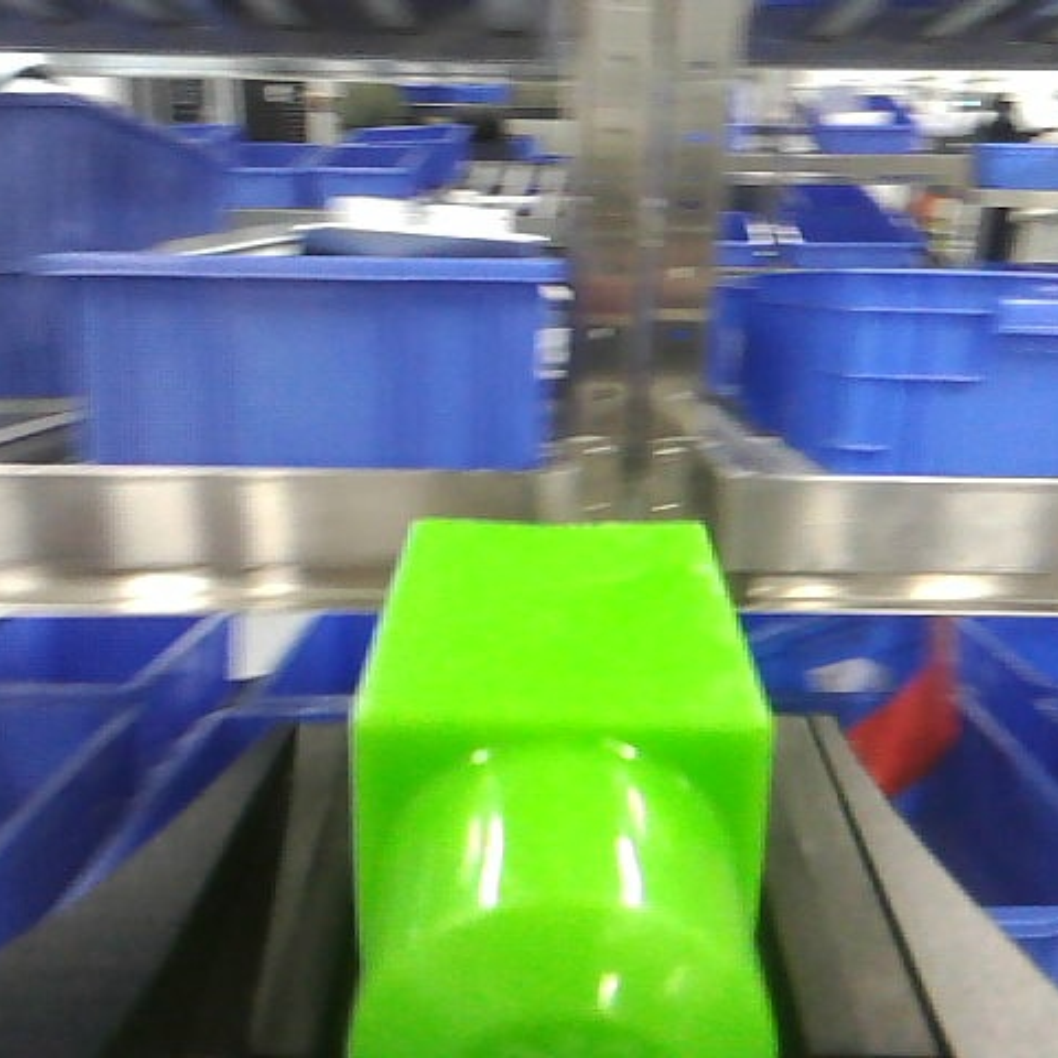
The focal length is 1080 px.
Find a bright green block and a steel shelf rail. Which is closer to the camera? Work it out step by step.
Bright green block: at (558, 772), depth ≈ 8.2 cm
Steel shelf rail: at (184, 532), depth ≈ 75.7 cm
Comparison: 8.2 < 75.7
Closer to the camera: bright green block
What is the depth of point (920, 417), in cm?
81.5
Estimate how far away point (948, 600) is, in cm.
76.6
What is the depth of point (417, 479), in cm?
75.5
